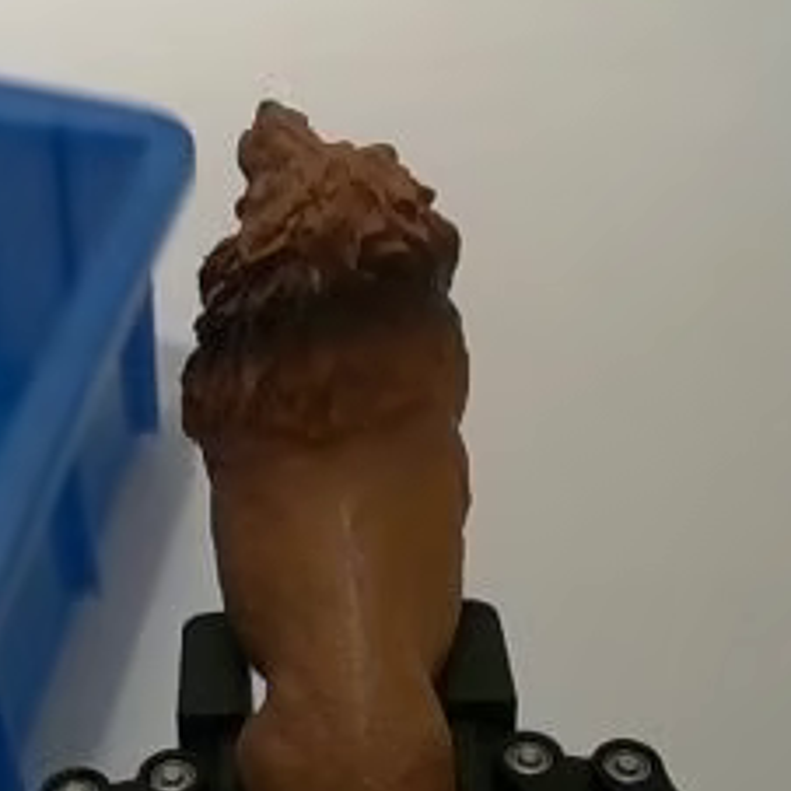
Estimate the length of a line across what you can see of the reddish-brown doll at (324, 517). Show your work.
Real size ≈ 2.9 cm
Edge pixels: (210, 520), (466, 514)
Size in the image = sqrt((466 - 210)^2 + (520 - 514)^2) = 256 px
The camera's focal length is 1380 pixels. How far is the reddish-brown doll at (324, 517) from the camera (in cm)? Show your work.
Depth = focal length * real size / size in the image = 1380 * 2.9 / 256 = 15.6 cm
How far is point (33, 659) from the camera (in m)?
0.251
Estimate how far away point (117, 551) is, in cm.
28.9
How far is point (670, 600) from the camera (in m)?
0.294
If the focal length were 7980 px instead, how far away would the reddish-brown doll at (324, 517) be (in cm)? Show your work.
Depth = focal length * real size / size in the image = 7980 * 2.9 / 256 = 90.4 cm
